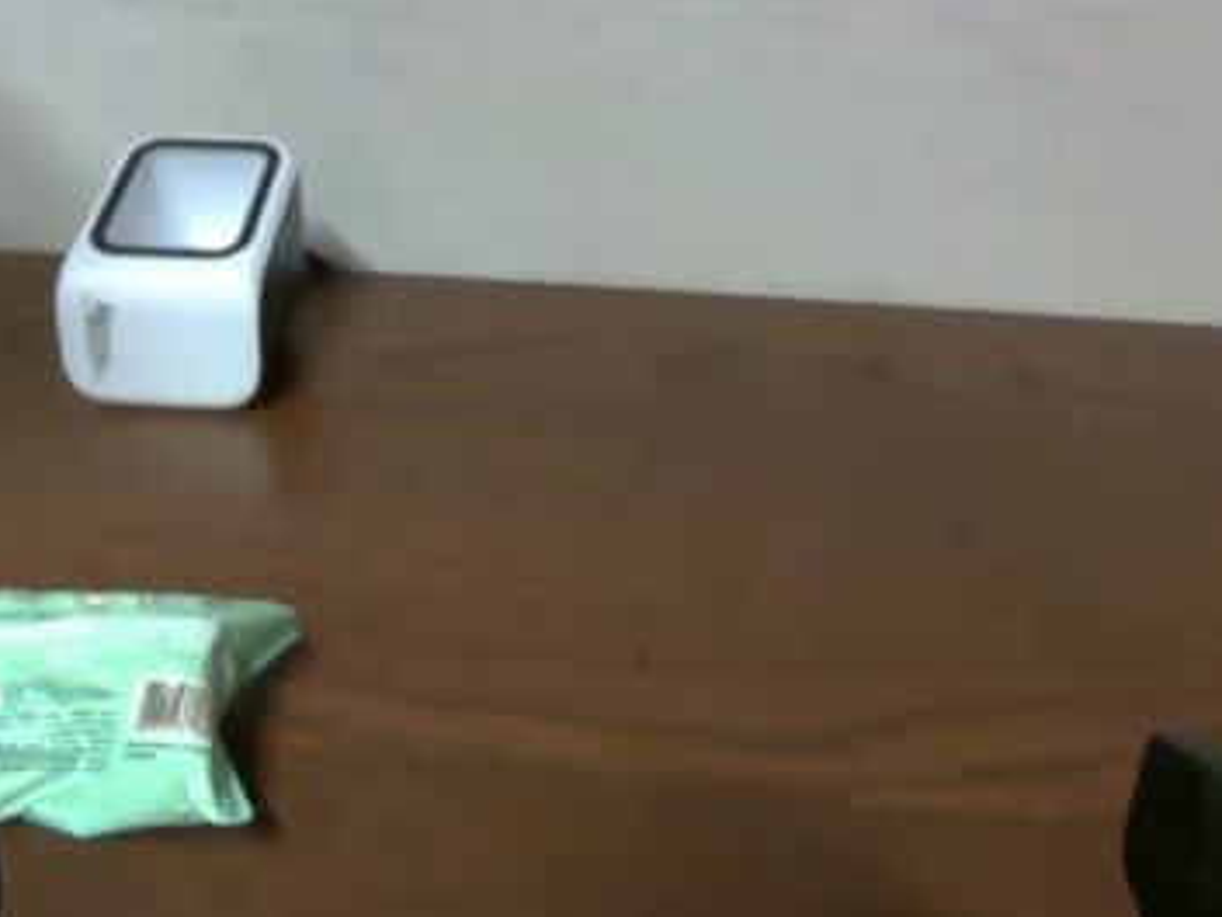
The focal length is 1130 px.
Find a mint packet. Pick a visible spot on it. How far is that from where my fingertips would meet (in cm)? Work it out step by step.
Where the fingertips would meet: pixel (532, 861), depth ~ 9.5 cm
Mint packet: pixel (46, 692), depth ~ 30.0 cm
Forward = object depth - fingertip depth = 30.0 - 9.5 = 20.5 cm
Right of the fingertips ~ -13.0 cm
Down from the fingertips ~ 3.1 cm
Distance = sqrt(forward**2 + right**2 + down**2) = sqrt(20.5**2 + (-13.0)**2 + 3.1**2) = 24.5 cm
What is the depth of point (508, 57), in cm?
57.5
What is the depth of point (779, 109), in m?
0.57
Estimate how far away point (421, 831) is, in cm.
30.5
